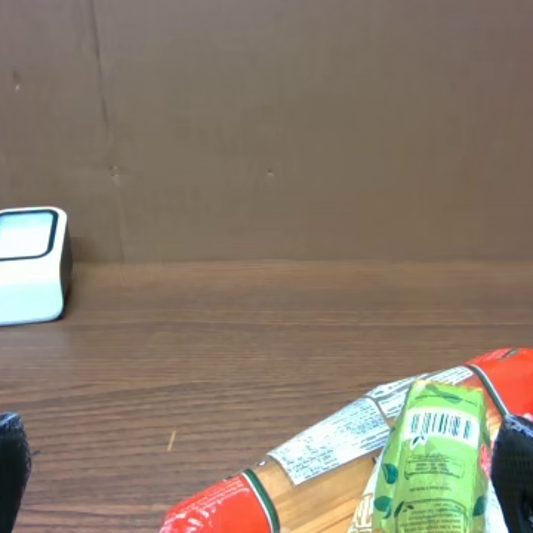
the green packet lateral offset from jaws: 0.083 m right.
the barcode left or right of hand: Right.
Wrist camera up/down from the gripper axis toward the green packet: Down.
